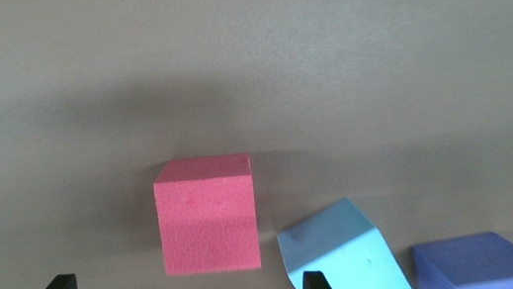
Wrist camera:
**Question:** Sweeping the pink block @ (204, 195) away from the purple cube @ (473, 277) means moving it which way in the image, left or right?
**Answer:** Left

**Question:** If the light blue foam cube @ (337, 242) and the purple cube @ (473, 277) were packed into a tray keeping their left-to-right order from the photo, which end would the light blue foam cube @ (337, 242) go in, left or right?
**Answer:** Left

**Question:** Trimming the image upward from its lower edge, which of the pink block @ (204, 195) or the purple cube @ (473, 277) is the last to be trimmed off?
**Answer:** The pink block

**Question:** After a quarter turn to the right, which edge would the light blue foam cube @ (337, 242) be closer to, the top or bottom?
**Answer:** Bottom

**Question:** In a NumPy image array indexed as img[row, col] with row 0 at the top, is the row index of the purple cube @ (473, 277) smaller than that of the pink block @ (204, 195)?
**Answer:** No

